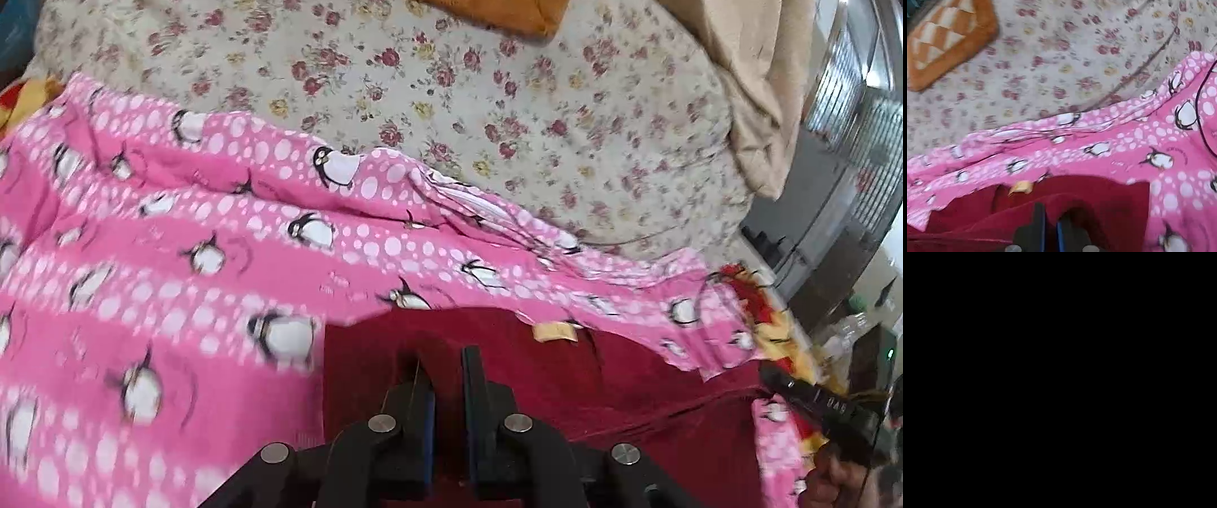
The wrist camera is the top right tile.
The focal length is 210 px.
Tell me the distance from the camera to the pink sheet at (x=1204, y=212). 16.5 cm.
Please report the distance between the lens and the point at (x=1182, y=150). 26.7 cm.
Is the point at (x=1158, y=49) or the point at (x=1163, y=163) the nearer one? The point at (x=1163, y=163).
Which of the point at (x=1145, y=50) and the point at (x=1107, y=192) is the camera farther from? The point at (x=1145, y=50).
